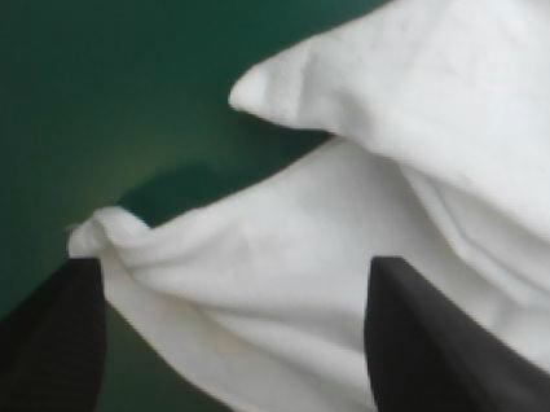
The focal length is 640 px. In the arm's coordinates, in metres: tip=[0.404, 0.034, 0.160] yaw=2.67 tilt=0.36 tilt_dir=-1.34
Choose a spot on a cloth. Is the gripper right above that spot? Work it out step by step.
Cloth: pixel (487, 100)
Spot straight below the gripper: (291, 223)
Error right in the picture ≈ 0.049 m
Error up in the picture ≈ 0.035 m
Picture right, in the arm's axes = (cos(yaw), sin(yaw)) = (cos(2.67), sin(2.67)) = (-0.891, 0.454)
Picture up, in the arm's axes = (-sin(yaw), cos(yaw)) = (-0.454, -0.891)
Move = error right × picture right + error up × picture up = 0.049 × (-0.891, 0.454) + 0.035 × (-0.454, -0.891) = (-0.060, -0.009) m
Goal = tip + move = (0.404, 0.034) + (-0.060, -0.009) = (0.344, 0.025) m
Distance to move = √((-0.060)² + (-0.009)²) = 0.061 m
Lined up (within 0.02 m)? 0.061 ≥ 0.02, so no
